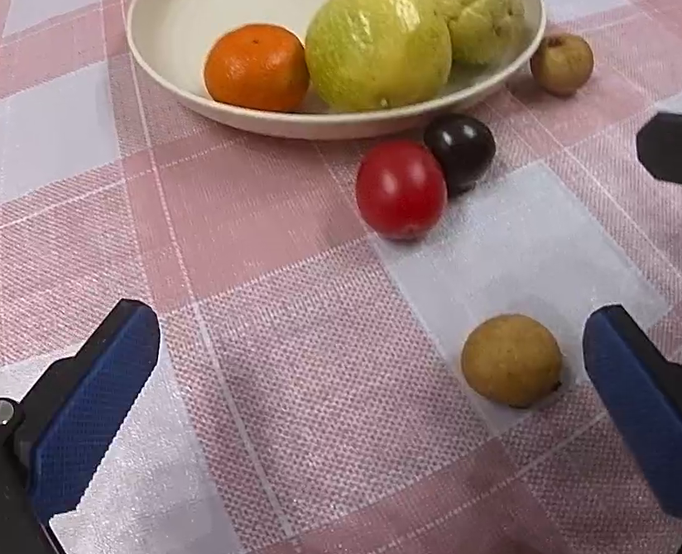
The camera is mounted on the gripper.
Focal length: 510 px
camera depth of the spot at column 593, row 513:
11.9 centimetres
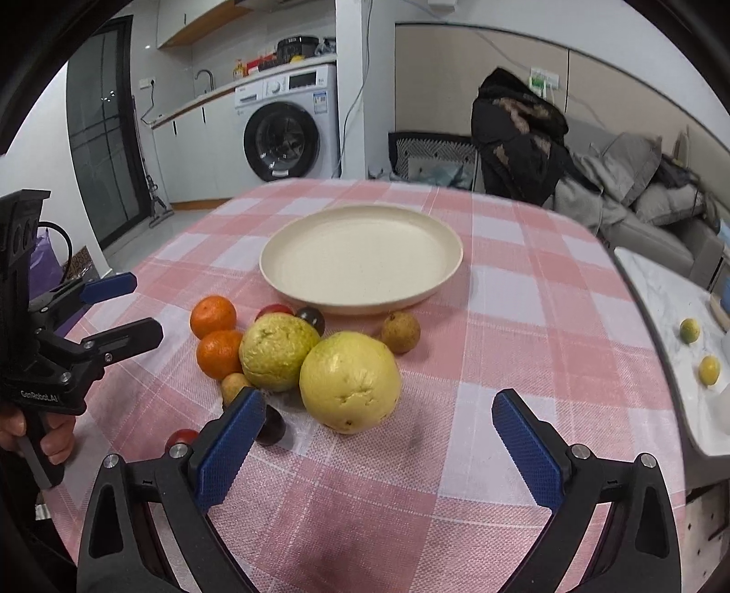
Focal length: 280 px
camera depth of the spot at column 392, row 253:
28.8 centimetres
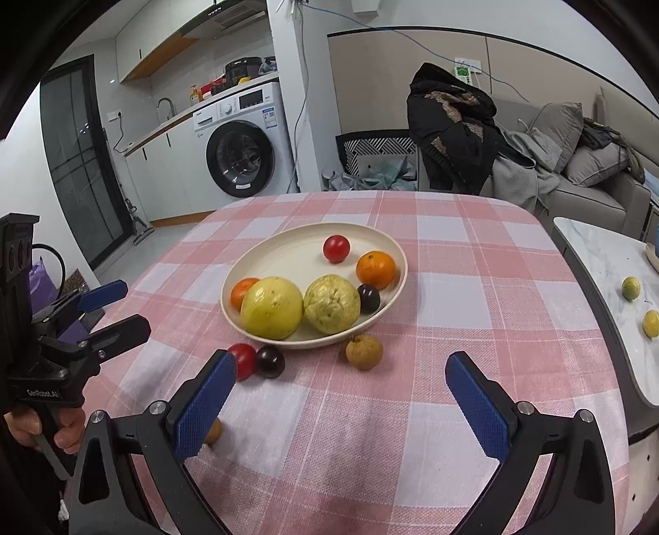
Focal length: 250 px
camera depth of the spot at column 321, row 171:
129.4 centimetres
